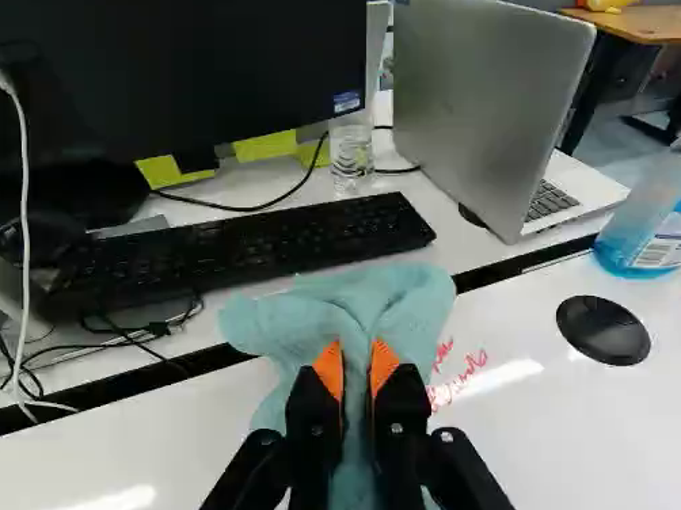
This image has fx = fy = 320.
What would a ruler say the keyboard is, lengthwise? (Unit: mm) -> 425
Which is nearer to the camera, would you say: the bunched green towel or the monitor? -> bunched green towel
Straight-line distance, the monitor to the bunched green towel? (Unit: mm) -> 290
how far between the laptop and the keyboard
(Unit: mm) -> 316
